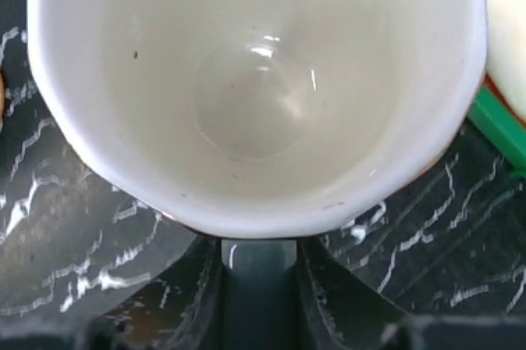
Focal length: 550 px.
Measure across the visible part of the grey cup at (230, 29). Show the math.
Physical size ≈ 8.0 cm
Endpoints: (28, 29), (486, 29)
Apparent size = 486 - 28 = 458 px
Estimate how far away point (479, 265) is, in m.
0.367
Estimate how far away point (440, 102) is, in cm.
9.9
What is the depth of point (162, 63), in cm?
13.8
